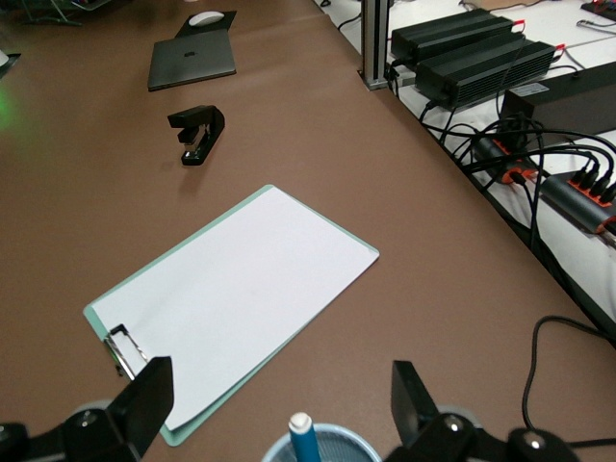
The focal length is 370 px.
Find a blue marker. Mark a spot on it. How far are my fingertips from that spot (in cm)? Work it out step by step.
Where the fingertips would meet: pixel (285, 368), depth: about 16.4 cm
Blue marker: pixel (301, 443), depth: about 21.9 cm
Ahead = object depth - fingertip depth = 21.9 - 16.4 = 5.5 cm
Right of the fingertips: about 0.6 cm
Down from the fingertips: about 6.5 cm
Distance = sqrt(ahead^2 + right^2 + down^2) = sqrt(5.5^2 + 0.6^2 + 6.5^2) = 8.5 cm
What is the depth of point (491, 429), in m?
0.325
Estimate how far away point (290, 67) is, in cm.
88.8
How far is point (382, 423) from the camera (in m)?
0.337
